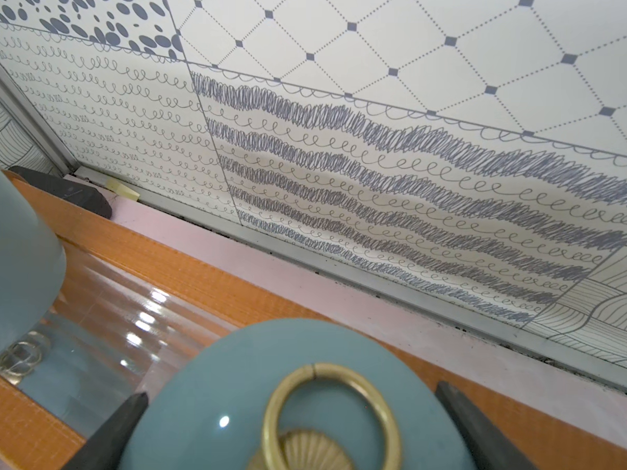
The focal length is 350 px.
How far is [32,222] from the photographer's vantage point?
0.16 metres

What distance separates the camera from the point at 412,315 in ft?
1.54

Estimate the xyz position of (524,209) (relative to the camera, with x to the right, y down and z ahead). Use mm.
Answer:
(182, -22, 317)

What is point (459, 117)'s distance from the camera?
273 millimetres

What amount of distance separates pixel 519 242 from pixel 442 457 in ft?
1.07

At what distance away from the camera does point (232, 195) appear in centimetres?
50.2

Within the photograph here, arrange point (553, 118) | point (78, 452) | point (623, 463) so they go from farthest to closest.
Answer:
point (553, 118) > point (623, 463) > point (78, 452)

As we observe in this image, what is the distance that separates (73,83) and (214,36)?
279 millimetres

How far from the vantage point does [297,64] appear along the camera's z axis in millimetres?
289

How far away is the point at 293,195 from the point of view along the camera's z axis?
43.9 cm

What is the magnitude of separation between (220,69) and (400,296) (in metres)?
0.35

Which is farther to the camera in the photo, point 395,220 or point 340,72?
point 395,220

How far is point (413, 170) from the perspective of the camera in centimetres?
33.1

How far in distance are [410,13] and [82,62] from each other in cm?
39.4

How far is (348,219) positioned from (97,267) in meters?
0.29

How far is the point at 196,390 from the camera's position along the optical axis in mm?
72

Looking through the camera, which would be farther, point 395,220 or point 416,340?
point 416,340

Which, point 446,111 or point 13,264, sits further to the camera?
point 446,111

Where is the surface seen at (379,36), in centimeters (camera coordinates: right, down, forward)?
(4.7, -13.3, 24.6)

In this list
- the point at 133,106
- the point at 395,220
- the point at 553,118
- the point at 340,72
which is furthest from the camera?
the point at 133,106

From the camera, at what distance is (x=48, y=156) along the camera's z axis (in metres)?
0.61

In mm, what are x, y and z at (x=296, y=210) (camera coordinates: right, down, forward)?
(-24, -31, 463)

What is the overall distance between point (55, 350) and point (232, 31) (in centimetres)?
25.5
